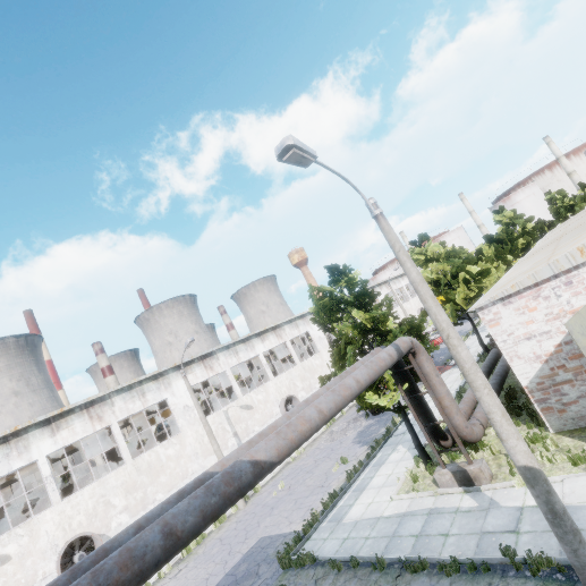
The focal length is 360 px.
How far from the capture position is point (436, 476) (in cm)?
1308

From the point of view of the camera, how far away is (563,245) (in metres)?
14.9

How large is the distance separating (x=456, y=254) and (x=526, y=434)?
1584 cm

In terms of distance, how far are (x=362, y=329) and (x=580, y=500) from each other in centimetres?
856

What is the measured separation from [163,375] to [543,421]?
75.7ft

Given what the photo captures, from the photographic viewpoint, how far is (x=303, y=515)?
661 inches

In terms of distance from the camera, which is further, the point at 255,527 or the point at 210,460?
the point at 210,460

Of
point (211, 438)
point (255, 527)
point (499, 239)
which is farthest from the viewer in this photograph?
point (499, 239)

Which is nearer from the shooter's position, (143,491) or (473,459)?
(473,459)

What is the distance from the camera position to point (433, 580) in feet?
30.9

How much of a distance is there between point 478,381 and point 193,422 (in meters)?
23.5

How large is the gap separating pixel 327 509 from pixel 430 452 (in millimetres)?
5176

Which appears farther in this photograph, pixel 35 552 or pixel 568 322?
pixel 35 552

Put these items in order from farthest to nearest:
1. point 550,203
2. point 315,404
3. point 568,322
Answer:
point 550,203 → point 568,322 → point 315,404

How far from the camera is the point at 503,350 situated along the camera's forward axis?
13.5 metres

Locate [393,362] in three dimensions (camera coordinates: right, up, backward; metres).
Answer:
(3.24, -2.24, -11.77)

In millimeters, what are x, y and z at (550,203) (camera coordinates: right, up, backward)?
(52384, 18172, -74076)

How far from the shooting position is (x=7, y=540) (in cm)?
1793

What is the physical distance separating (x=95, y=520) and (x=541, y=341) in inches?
942

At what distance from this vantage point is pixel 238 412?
2971 centimetres

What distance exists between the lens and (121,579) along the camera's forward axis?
4.83 m

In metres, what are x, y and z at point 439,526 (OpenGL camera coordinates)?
(4.47, -7.15, -11.31)

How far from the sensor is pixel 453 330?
25.8 ft
